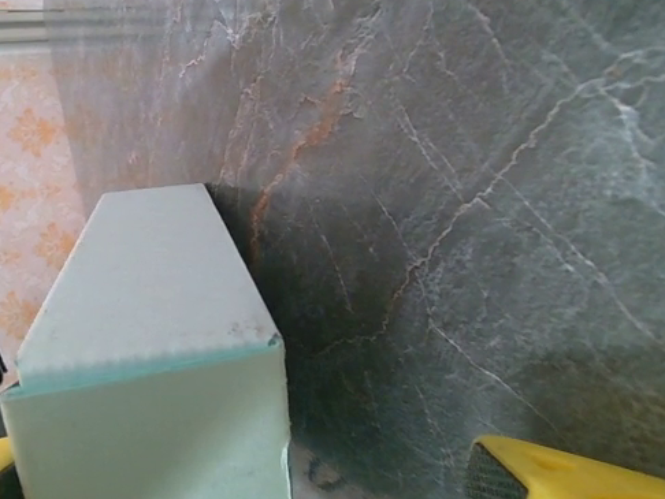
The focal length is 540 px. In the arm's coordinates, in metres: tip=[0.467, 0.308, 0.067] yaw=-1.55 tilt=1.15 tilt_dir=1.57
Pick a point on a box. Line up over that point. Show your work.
Box: pixel (153, 468)
Spot straight below the gripper: (256, 460)
Offset right in the picture ≈ 0.000 m
Offset up in the picture ≈ 0.005 m
Picture right, in the arm's axes = (cos(yaw), sin(yaw)) = (cos(-1.55), sin(-1.55)) = (0.021, -1.000)
Picture up, in the arm's axes = (-sin(yaw), cos(yaw)) = (1.000, 0.021)
Move = offset right * picture right + offset up * picture up = 0.000 * (0.021, -1.000) + 0.005 * (1.000, 0.021) = (0.005, 0.000) m
New position = tip + move = (0.467, 0.308) + (0.005, 0.000) = (0.472, 0.308) m
Length of the move = sqrt(0.005^2 + 0.000^2) = 0.005 m
Lined up before moving (within 0.02 m)? 0.005 < 0.02, so yes
